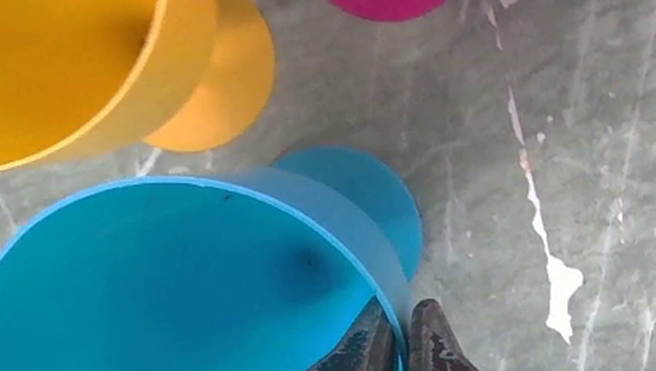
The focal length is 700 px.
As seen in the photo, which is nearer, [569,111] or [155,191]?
[155,191]

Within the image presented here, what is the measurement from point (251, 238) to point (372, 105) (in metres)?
0.116

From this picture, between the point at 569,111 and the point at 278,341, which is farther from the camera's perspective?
the point at 569,111

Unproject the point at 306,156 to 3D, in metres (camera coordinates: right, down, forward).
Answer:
(-0.008, -0.011, 0.289)

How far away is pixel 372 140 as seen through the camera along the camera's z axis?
0.983 ft

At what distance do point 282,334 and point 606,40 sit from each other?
0.190m

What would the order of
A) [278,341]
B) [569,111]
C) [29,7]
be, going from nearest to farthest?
[278,341] < [29,7] < [569,111]

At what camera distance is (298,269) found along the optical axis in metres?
0.212

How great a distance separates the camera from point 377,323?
4.84 inches

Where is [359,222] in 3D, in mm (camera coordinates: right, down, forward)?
(7, 8, 148)

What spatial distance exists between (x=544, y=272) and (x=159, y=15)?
0.213m

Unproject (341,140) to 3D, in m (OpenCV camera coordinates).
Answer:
(0.007, -0.019, 0.301)

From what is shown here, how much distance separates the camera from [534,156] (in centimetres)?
29.3

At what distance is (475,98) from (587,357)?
126mm

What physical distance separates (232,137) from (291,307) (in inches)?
4.49

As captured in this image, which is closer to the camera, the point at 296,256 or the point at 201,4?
the point at 201,4

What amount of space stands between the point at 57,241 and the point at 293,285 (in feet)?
0.260

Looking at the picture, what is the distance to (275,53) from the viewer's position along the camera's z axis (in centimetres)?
30.2

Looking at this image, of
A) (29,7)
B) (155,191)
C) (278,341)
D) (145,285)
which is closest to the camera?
(155,191)

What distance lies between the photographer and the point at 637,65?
28.8 cm

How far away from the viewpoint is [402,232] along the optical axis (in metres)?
0.279

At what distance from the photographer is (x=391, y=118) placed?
298 millimetres

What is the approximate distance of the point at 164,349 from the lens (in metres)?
0.184
